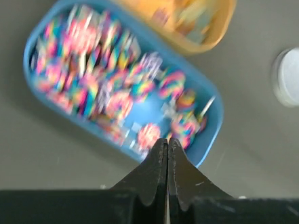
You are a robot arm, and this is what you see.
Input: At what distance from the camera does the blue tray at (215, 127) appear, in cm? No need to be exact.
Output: 27 centimetres
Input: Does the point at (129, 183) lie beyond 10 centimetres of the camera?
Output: no
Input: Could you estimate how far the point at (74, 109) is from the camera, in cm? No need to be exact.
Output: 22 centimetres
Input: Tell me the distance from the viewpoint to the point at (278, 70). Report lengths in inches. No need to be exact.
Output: 14 inches
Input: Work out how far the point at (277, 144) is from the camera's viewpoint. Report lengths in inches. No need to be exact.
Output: 15 inches
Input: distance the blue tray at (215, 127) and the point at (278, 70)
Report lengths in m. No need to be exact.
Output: 0.16 metres
